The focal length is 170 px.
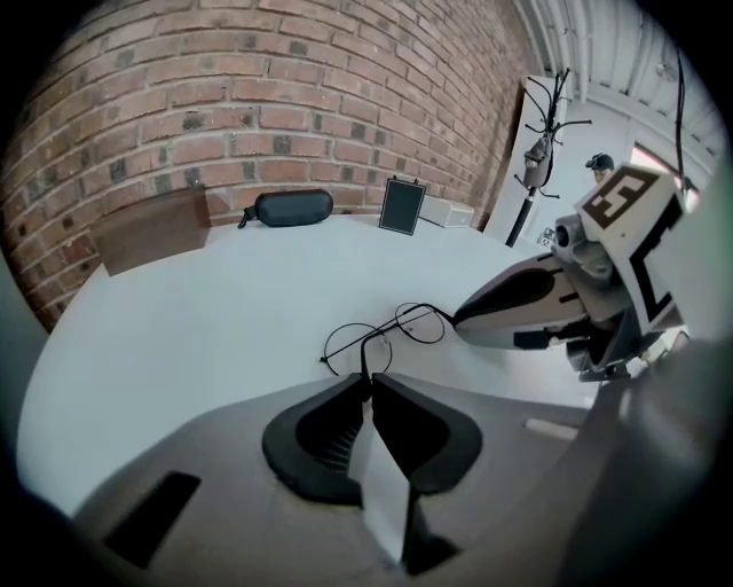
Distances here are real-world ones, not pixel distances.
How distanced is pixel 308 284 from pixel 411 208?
0.297 meters

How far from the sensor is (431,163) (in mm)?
559

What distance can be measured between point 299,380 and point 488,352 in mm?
188

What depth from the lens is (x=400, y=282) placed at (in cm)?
23.5

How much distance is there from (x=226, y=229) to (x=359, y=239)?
27.8 cm

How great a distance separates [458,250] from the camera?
0.392 m

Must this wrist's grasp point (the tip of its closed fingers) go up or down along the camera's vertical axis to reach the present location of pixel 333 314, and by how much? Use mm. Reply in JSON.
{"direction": "up", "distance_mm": 28}

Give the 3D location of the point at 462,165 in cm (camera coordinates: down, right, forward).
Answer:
(-59.8, 45.6, 66.7)

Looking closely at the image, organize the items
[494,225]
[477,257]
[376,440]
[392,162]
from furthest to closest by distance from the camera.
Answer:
[494,225] → [392,162] → [477,257] → [376,440]

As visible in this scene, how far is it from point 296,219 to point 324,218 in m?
0.066

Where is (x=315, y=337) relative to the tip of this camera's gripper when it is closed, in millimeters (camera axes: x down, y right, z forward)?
(-11, -53, 35)

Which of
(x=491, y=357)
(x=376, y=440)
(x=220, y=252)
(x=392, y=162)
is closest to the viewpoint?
(x=376, y=440)

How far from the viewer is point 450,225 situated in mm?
566

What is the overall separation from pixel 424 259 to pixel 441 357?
0.203m

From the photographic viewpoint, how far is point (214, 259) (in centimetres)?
20.4

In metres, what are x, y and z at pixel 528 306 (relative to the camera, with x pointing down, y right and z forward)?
(0.012, 0.114, 0.096)

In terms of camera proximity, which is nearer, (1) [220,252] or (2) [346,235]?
(1) [220,252]

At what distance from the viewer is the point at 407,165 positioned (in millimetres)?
509

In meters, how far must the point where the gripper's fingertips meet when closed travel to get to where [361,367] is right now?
0.024

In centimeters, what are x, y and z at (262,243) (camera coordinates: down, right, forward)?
(-7.7, -17.5, 25.9)

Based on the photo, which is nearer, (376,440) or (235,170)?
(376,440)

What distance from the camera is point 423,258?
0.312 m

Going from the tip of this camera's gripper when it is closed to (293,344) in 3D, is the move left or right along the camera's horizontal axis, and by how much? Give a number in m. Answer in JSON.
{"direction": "left", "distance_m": 0.070}

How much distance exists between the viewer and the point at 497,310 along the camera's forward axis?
0.117m

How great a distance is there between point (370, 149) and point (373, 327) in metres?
0.496

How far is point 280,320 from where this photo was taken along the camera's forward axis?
0.495ft

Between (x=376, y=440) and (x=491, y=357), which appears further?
(x=491, y=357)
